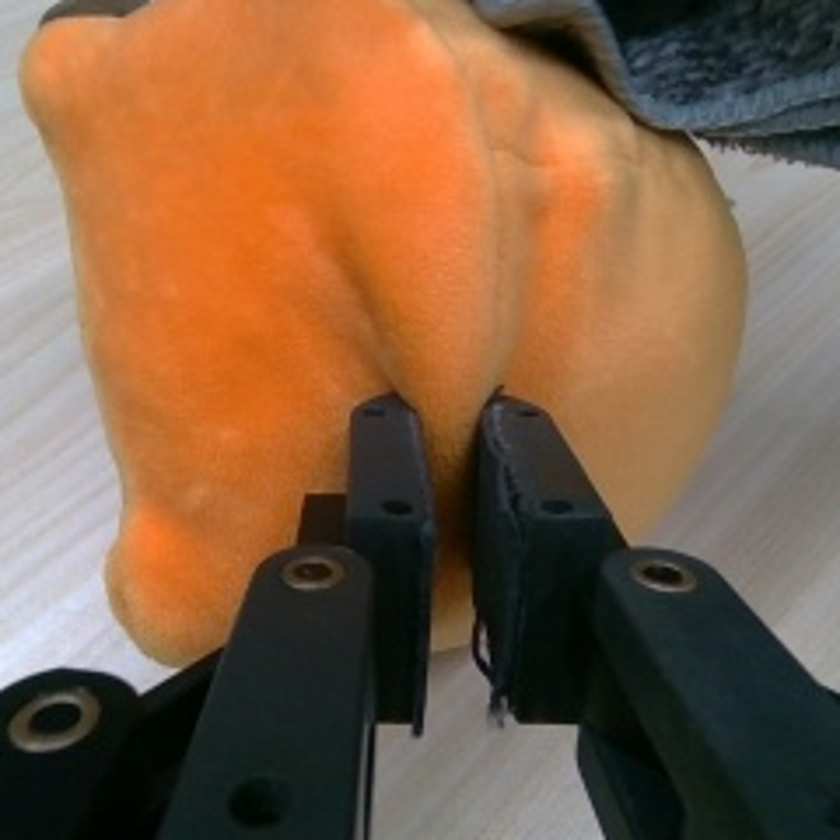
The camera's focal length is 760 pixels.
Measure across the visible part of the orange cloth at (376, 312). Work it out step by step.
Actual size ≈ 10.7 cm
Opposite edges: (90, 362), (738, 249)
Size in the image = sqrt((738 - 90)^2 + (362 - 249)^2) = 658 px
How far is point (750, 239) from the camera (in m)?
0.242
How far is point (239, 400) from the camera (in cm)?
10.4
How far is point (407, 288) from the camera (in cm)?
9.5
